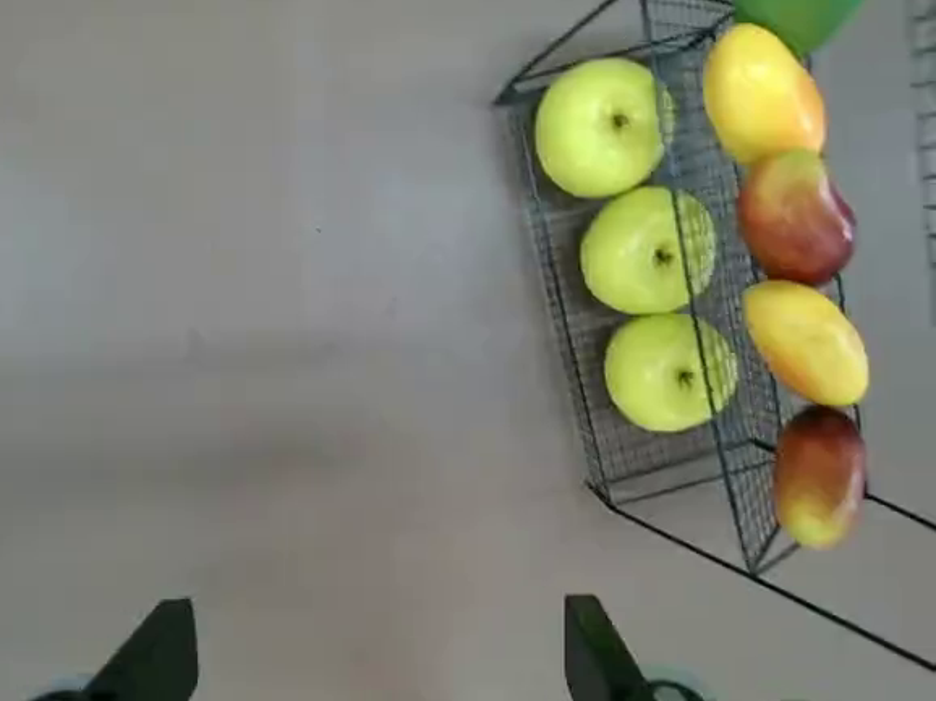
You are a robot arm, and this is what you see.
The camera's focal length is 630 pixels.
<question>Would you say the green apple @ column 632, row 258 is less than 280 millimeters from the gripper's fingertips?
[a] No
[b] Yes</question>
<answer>a</answer>
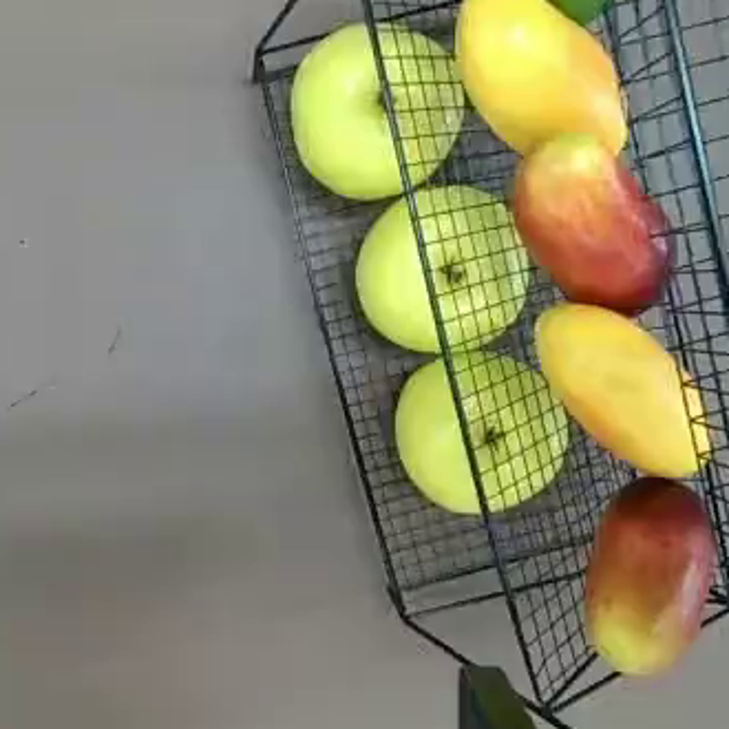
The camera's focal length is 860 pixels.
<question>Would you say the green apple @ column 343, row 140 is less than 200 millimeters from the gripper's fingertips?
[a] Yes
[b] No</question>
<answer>b</answer>
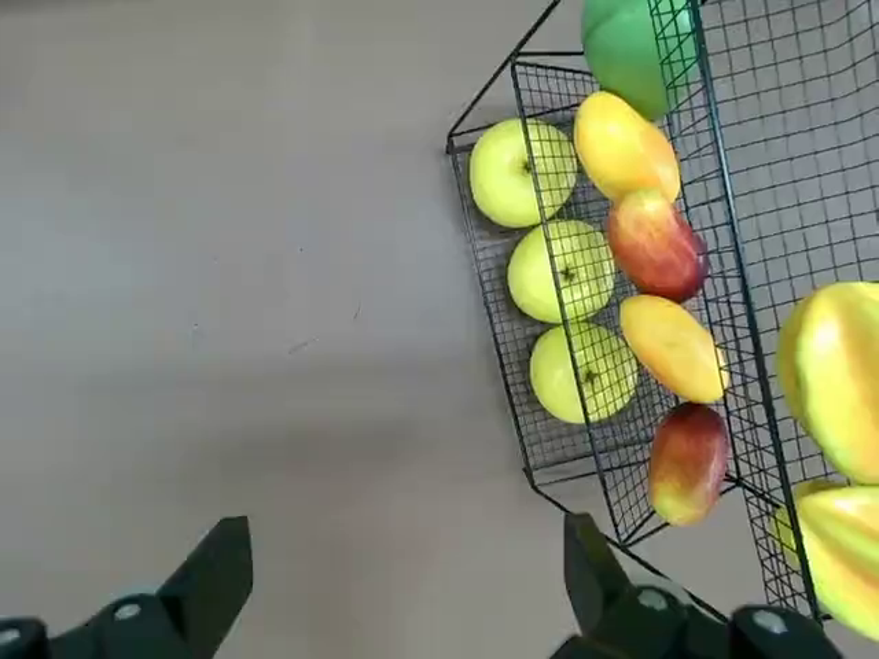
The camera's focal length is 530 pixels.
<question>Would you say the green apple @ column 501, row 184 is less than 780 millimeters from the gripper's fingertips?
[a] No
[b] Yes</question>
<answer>b</answer>
